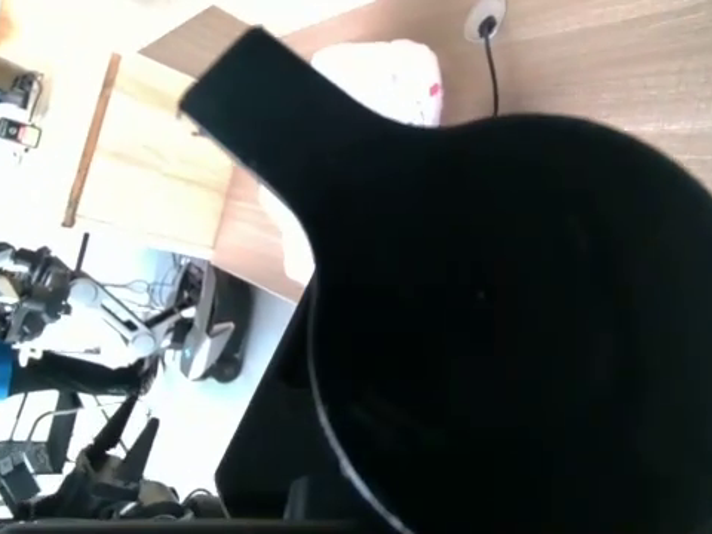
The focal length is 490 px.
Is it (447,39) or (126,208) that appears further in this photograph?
(126,208)

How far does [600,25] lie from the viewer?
43.9cm

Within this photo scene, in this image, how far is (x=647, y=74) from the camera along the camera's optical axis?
15.45 inches

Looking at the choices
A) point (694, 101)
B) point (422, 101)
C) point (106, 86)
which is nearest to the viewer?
point (694, 101)

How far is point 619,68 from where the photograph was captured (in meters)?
0.415

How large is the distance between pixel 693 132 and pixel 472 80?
0.261 meters

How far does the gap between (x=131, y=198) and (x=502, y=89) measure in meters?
0.712

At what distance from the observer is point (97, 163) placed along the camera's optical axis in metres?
0.894

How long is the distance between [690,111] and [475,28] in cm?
29.2

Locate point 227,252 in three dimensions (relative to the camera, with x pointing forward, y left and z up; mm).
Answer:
(977, 249, 28)

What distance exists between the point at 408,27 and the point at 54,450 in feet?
10.801

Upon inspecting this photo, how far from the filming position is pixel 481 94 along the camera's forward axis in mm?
537

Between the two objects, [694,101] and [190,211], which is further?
[190,211]

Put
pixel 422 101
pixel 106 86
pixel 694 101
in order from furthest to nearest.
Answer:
pixel 106 86
pixel 422 101
pixel 694 101

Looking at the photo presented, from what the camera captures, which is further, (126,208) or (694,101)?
(126,208)

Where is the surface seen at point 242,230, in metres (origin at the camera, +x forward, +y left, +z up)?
(0.945, 0.213, 0.070)

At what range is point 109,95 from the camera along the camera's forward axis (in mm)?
867

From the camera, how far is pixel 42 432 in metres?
3.092

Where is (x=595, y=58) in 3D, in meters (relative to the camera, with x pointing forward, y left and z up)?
(0.436, -0.226, 0.197)

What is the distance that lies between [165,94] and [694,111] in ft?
2.821

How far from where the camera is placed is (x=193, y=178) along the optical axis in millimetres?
981

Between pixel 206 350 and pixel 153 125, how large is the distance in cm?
153.9

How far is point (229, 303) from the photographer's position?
7.673 feet
